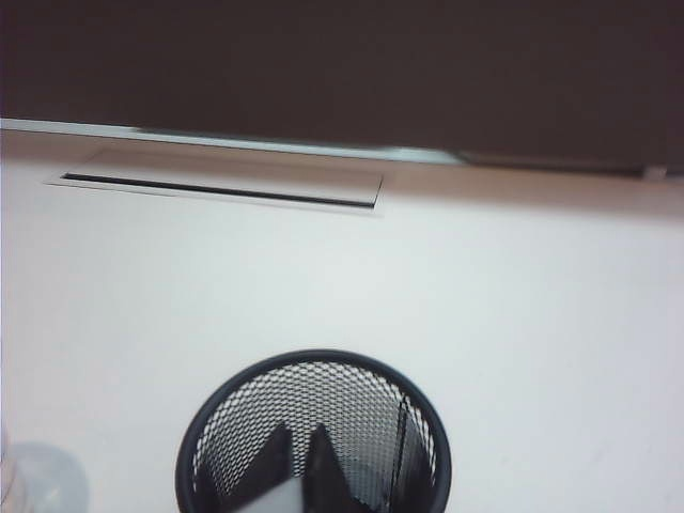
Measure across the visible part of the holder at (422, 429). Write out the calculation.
True size: about 8.2 cm
Edge pixels: (187, 431), (444, 431)
Size in the image = 444 - 187 = 257 px
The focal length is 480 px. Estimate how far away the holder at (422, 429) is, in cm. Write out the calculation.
Depth = focal length * true size / size in the image = 480 * 8.2 / 257 = 15.3 cm
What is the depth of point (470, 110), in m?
0.593
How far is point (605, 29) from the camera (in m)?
0.518
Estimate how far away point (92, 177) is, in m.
0.560
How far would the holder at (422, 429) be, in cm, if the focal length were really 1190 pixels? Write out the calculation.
Depth = focal length * true size / size in the image = 1190 * 8.2 / 257 = 38.0 cm
